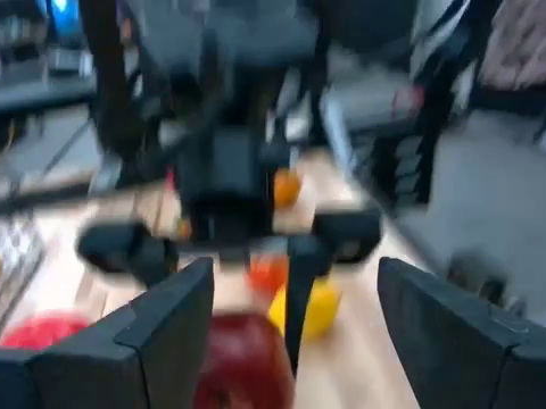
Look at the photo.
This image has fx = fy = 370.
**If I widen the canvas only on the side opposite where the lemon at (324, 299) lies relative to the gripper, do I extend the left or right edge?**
Left

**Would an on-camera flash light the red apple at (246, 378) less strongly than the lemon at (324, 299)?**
No

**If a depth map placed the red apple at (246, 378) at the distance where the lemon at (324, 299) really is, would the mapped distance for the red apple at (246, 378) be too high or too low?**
Too high

